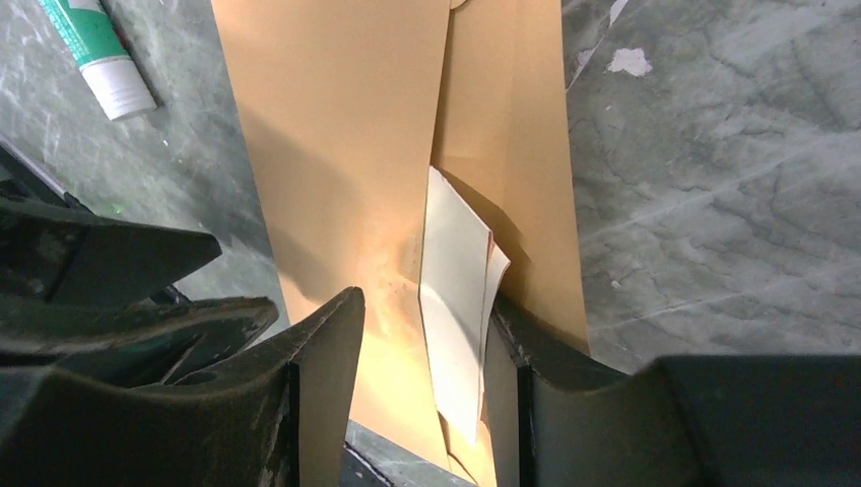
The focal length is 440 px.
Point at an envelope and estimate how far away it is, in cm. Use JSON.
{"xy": [390, 86], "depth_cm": 12.9}
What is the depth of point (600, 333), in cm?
13.8
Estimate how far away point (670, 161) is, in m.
0.105
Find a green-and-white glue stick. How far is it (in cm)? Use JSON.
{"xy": [127, 88], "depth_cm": 18.6}
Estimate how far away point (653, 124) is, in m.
0.103
